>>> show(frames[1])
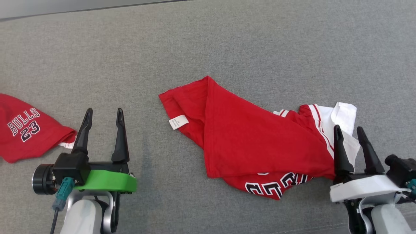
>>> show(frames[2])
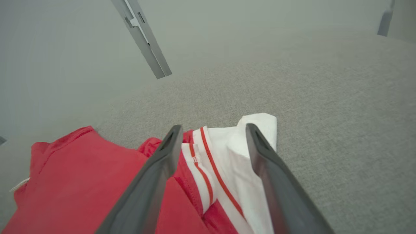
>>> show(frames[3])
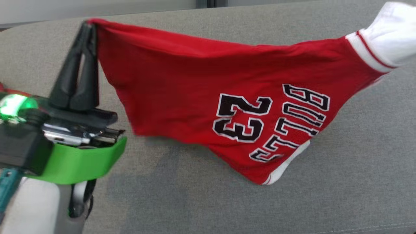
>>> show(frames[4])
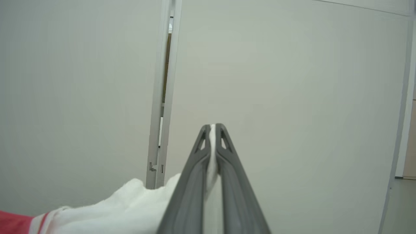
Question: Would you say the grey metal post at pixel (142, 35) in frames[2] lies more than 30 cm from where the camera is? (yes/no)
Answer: yes

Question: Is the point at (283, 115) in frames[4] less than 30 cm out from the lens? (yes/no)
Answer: no

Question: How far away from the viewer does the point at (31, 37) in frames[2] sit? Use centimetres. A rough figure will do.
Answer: Approximately 56 cm.

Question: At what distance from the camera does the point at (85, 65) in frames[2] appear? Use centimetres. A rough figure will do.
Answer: I'd say 65 cm.

